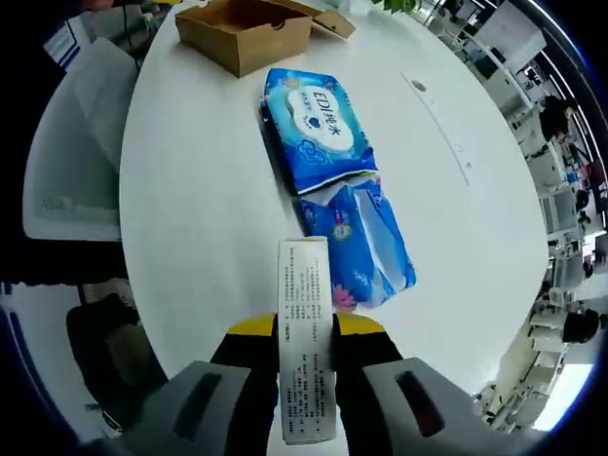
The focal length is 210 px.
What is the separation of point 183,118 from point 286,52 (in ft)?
0.708

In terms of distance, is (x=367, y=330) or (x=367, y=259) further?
(x=367, y=259)

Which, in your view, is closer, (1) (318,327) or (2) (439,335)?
(1) (318,327)

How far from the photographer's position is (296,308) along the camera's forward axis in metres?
0.096

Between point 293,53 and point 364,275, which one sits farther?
point 293,53

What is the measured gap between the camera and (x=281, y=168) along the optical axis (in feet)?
0.794

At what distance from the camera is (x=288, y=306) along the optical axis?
9.6 cm

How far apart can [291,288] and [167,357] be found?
8.90 inches

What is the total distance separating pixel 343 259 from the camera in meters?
0.183

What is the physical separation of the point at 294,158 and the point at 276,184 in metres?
0.050

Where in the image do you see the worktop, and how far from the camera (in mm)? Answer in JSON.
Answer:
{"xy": [198, 209], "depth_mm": 218}

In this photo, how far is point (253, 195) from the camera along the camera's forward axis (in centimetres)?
23.1

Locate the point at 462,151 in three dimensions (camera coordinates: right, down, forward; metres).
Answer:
(0.326, -0.156, 0.309)

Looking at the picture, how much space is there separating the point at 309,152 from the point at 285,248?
0.127 meters

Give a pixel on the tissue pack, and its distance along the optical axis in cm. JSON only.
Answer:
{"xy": [320, 131], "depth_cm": 20.8}

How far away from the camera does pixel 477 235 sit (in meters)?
0.277

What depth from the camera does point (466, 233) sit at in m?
0.272

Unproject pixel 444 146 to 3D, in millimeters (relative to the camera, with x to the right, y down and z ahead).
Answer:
(266, -153, 300)

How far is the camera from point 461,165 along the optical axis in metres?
0.300

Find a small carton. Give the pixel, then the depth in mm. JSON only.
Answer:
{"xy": [305, 345], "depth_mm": 88}
